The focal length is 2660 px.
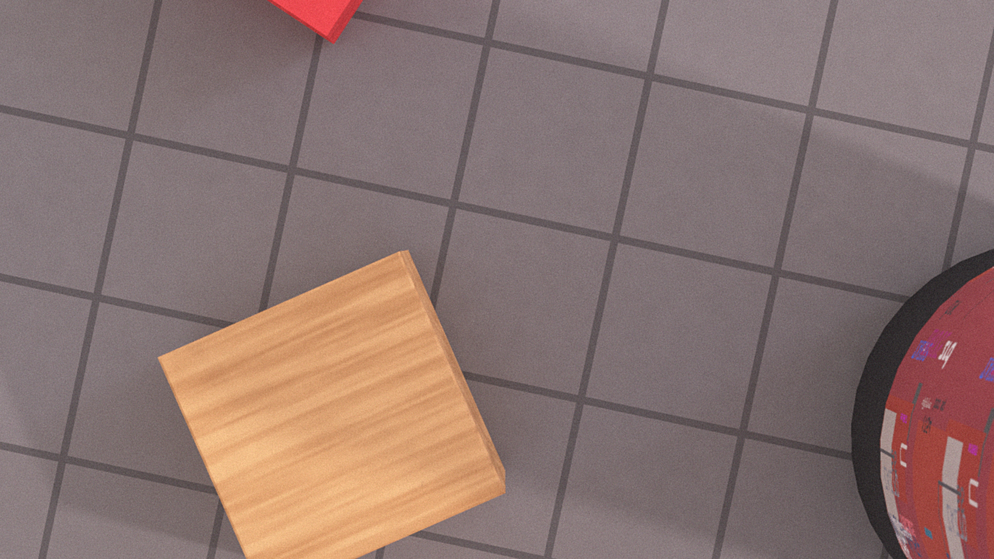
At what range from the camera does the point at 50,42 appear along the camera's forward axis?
0.513 m

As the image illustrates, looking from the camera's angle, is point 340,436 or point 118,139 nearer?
point 340,436

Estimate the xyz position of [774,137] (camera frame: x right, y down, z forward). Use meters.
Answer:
(0.054, -0.028, 0.513)

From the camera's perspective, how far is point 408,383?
0.467 metres

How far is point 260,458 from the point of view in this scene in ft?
1.533

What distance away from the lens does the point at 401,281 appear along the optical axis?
467mm

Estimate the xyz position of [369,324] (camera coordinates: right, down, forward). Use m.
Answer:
(-0.022, 0.008, 0.467)

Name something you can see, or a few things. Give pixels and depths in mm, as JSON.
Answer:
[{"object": "block", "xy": [336, 418], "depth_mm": 467}]

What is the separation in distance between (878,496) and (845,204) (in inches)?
2.43

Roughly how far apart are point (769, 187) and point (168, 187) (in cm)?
11.6

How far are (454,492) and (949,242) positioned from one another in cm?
11.4

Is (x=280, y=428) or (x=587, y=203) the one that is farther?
(x=587, y=203)

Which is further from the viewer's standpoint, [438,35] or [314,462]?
[438,35]

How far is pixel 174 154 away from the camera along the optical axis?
513mm

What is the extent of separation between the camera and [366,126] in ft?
1.683

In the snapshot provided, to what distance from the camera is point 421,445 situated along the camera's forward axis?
1.533 ft

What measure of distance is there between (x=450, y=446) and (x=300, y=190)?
0.072 meters

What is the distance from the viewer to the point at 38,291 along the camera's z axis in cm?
51.4
